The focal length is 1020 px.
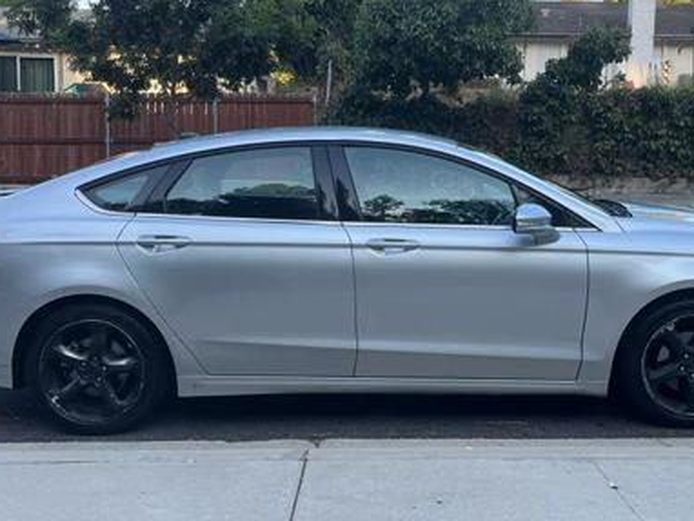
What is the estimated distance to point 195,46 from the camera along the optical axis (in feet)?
54.6

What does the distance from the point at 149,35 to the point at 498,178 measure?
12068 mm

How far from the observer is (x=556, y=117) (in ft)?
58.2

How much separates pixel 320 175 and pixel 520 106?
13.0 m

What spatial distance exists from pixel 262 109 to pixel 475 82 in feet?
12.9

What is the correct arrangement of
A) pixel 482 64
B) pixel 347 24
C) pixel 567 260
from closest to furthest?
1. pixel 567 260
2. pixel 482 64
3. pixel 347 24

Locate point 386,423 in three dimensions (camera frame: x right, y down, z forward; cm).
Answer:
(22, 91, 567)

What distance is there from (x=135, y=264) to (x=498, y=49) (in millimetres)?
11830

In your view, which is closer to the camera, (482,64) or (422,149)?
(422,149)

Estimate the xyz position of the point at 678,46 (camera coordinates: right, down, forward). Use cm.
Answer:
(1055, -682, 3193)

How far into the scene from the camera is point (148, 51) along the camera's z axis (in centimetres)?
1654

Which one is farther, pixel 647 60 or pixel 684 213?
pixel 647 60

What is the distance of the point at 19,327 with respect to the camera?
534cm

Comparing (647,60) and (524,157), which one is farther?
(647,60)

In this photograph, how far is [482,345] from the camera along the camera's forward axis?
526 cm

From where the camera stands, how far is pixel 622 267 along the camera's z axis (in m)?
5.17

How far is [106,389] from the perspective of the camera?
5.39 meters

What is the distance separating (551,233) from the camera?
5171mm

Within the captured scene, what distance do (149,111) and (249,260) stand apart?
14134 mm

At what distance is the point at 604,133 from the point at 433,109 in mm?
3023

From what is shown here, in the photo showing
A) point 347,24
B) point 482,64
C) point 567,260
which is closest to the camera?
point 567,260

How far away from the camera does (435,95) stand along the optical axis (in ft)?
58.5

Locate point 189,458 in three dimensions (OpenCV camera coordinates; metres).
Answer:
(-0.75, 0.94, 4.88)
